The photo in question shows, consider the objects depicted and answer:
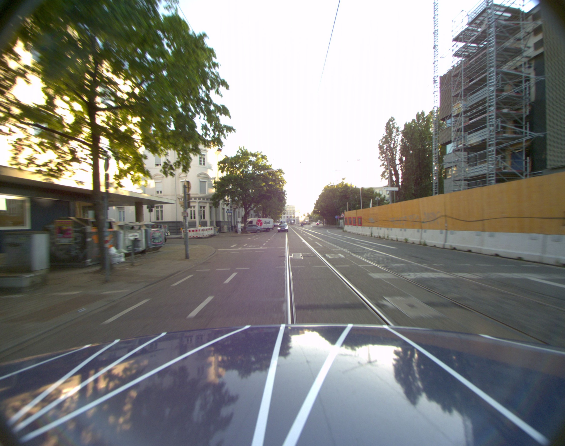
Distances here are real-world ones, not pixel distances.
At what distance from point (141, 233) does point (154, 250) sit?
4.41 ft

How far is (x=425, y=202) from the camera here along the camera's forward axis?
12.3m

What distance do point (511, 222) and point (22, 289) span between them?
15309mm

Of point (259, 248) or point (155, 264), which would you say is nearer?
point (155, 264)

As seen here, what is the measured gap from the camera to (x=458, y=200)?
10.0 metres

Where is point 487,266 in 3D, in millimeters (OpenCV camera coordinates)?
(7364, 1494, 7174)

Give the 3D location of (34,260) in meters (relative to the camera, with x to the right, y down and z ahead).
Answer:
(-6.25, 0.88, 4.97)

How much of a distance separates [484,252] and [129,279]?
45.5 ft

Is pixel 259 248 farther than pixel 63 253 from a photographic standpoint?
Yes

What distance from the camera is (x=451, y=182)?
948 inches

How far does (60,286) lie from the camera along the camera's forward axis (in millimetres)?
5471

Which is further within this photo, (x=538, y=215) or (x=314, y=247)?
(x=314, y=247)

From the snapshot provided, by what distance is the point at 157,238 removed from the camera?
10561 mm

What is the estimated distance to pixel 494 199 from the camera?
831 centimetres

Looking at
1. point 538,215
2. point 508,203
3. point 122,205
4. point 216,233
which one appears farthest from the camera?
point 216,233

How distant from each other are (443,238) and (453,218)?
4.17 ft

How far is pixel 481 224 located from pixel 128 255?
1474 centimetres

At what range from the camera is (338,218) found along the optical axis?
174 ft

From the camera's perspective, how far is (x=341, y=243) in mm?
15279

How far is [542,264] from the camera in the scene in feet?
22.0

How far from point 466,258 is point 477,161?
65.3 ft

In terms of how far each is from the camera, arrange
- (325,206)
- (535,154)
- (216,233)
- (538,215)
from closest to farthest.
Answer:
(538,215) → (535,154) → (216,233) → (325,206)

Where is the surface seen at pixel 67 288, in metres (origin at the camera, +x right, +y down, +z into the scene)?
(-5.79, 1.69, 5.32)
